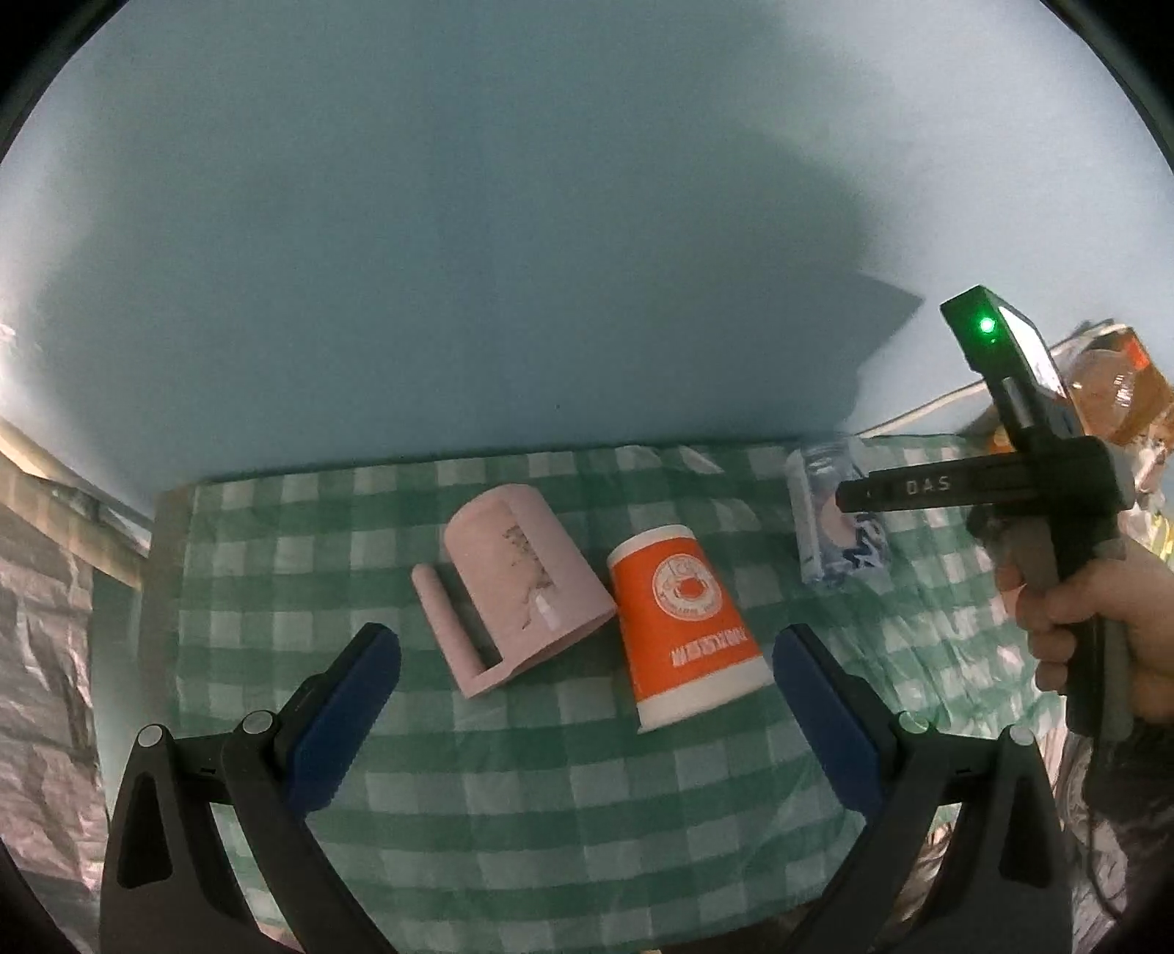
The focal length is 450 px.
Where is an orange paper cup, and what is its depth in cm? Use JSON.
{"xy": [682, 630], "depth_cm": 22.3}
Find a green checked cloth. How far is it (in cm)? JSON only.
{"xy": [513, 807], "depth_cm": 23.4}
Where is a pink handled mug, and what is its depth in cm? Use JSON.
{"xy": [513, 587], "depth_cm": 22.9}
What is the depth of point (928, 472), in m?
0.15
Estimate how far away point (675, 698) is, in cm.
20.7
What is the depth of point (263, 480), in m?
0.31
